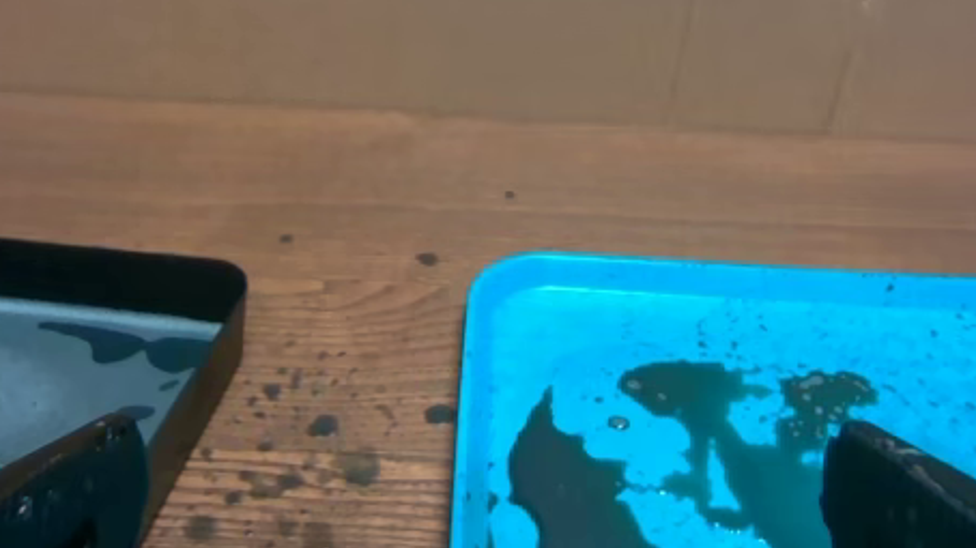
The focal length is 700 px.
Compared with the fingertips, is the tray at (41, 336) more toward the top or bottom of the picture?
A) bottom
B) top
B) top
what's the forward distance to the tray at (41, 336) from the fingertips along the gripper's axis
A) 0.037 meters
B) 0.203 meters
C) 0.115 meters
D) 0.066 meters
B) 0.203 meters
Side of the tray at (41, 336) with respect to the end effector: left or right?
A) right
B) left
B) left
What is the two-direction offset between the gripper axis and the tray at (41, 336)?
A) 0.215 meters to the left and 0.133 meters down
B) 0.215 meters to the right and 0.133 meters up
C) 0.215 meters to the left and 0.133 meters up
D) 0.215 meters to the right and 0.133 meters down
A) 0.215 meters to the left and 0.133 meters down
